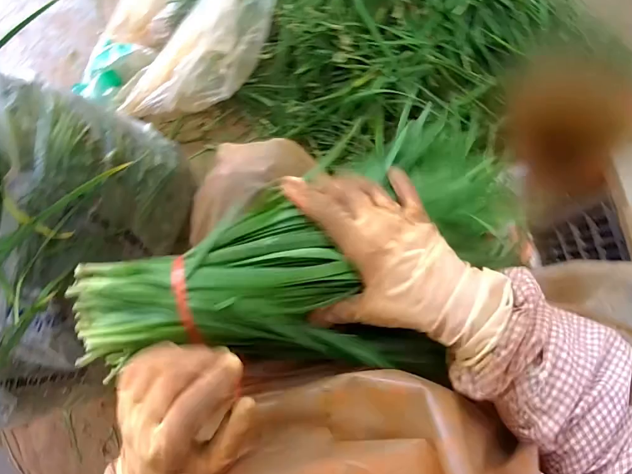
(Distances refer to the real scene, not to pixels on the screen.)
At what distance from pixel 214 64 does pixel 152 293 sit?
1.937ft

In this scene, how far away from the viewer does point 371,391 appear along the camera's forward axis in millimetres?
251

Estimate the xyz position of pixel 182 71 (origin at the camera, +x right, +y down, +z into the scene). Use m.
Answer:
(-0.242, -0.324, 0.656)

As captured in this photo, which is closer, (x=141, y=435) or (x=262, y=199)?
(x=141, y=435)

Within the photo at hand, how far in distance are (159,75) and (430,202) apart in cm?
63.2

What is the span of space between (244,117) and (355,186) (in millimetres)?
542

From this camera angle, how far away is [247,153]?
1.188ft

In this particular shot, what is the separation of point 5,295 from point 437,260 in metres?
0.437

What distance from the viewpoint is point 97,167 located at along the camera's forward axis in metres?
0.447

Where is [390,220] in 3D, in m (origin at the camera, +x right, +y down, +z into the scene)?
(0.054, -0.012, 0.279)

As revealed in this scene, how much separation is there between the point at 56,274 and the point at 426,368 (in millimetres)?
424

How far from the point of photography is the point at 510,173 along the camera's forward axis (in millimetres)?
664

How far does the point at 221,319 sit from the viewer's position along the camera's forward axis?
26.5 cm

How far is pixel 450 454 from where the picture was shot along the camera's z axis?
18.4 centimetres

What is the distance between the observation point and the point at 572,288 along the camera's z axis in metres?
0.353

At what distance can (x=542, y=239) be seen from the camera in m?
0.632

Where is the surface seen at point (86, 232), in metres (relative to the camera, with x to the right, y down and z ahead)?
(-0.297, -0.015, 0.440)

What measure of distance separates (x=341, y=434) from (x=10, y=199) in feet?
1.316

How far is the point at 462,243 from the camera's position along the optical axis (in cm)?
33.0
